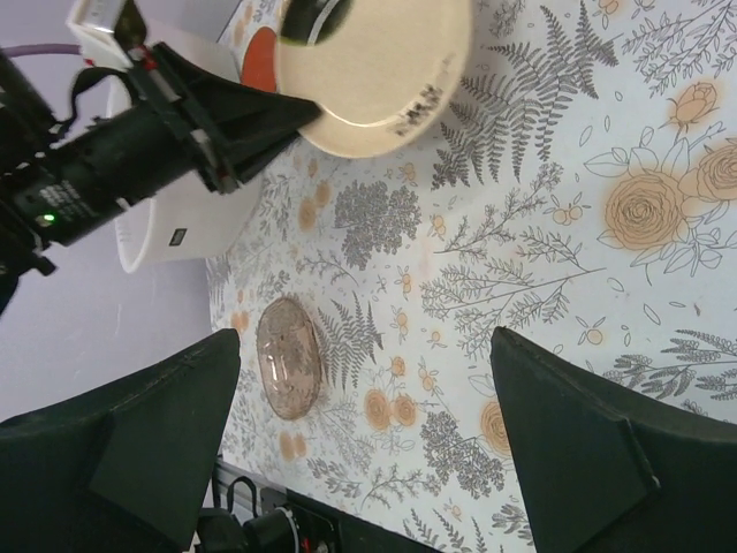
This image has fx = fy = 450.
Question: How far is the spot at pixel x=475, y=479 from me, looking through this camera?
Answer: approximately 0.345 m

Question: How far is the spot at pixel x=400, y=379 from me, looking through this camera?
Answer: approximately 0.411 m

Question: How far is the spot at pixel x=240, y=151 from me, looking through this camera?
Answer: approximately 0.313 m

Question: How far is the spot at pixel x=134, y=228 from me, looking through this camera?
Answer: approximately 0.721 m

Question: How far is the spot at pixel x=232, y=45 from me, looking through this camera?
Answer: approximately 0.704 m

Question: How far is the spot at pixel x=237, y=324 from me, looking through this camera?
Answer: approximately 0.717 m

